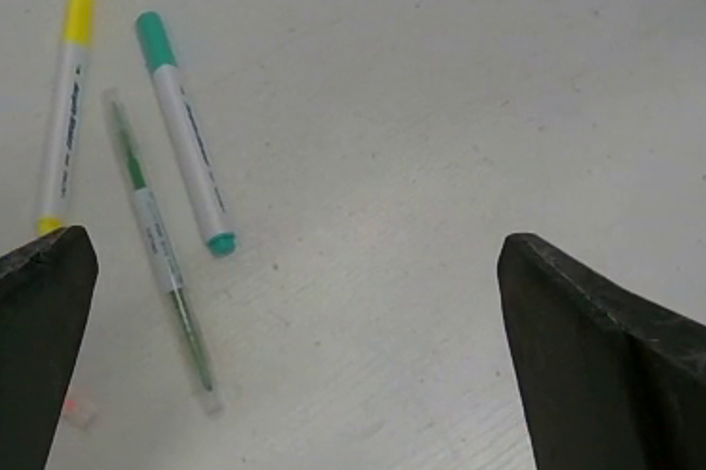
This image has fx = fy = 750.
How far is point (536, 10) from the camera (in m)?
0.394
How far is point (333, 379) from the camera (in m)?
0.324
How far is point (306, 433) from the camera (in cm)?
31.7
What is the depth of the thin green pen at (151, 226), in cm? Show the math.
True span ≈ 14.4 cm
Edges: (107, 94), (206, 389)
Span in pixels = √((206 - 107)² + (389 - 94)²) = 311 px
Distance from the camera = focal length · true span / span in pixels = 750 · 14.4 / 311 = 34.7 cm
